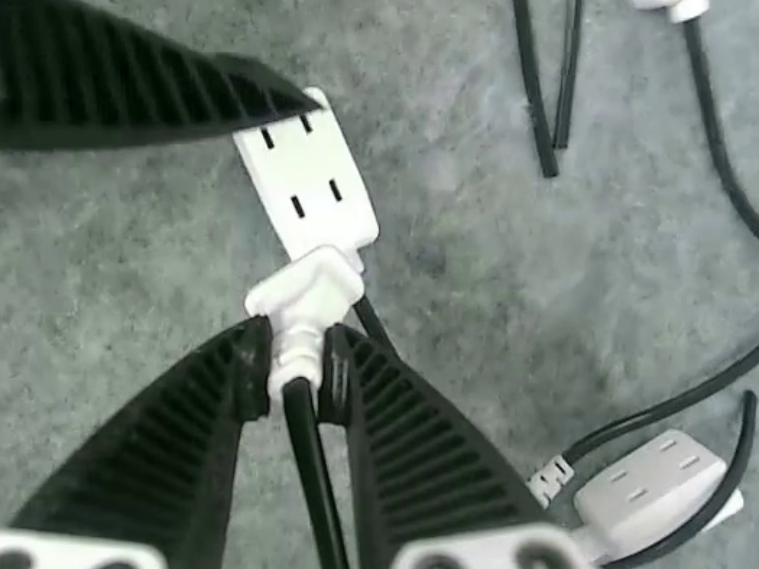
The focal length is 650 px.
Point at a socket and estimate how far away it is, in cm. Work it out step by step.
Location: (304, 179)
Edges: (267, 211), (358, 170)
Size in the image = √((358 − 267)² + (211 − 170)²) = 100 px
Real size ≈ 2.9 cm
Distance = focal length × real size ÷ size in the image = 650 × 2.9 ÷ 100 = 18.9 cm
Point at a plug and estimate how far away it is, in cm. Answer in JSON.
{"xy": [310, 288], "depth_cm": 14.6}
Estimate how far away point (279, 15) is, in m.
0.204
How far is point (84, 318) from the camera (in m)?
0.203
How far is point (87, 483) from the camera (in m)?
0.085
